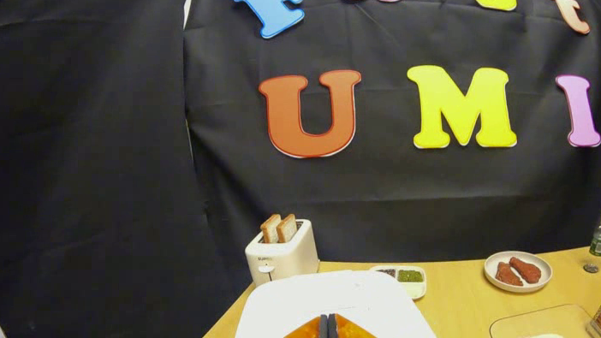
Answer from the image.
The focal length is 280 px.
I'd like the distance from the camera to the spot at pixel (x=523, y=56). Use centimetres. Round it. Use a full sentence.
The depth of the spot at pixel (x=523, y=56) is 59 cm.
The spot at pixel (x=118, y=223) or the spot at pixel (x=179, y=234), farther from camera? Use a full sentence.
Given the spot at pixel (x=118, y=223) and the spot at pixel (x=179, y=234), the farther one from the lens is the spot at pixel (x=179, y=234).
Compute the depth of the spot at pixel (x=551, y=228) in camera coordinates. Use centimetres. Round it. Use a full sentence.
The spot at pixel (x=551, y=228) appears at a camera distance of 61 cm.
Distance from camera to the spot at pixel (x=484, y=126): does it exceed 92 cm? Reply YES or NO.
NO.
